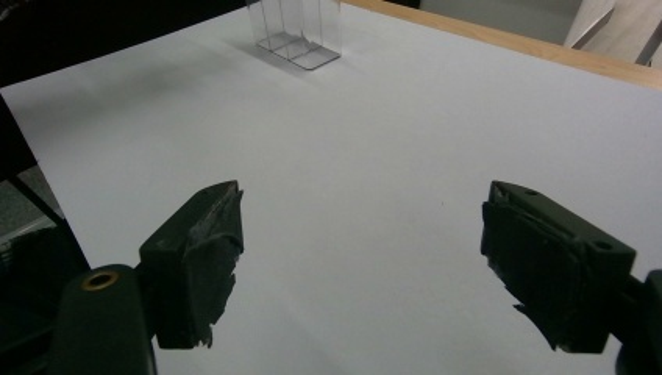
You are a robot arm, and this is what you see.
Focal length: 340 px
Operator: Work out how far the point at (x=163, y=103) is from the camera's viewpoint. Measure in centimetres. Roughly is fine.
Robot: 39 centimetres
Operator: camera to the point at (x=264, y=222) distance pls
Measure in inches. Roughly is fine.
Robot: 10 inches
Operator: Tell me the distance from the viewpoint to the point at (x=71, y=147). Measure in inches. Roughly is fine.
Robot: 14 inches
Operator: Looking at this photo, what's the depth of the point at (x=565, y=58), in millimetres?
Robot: 447 millimetres
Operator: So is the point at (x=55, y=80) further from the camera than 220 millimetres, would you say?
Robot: Yes
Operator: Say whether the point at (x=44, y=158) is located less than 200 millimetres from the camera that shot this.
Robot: No
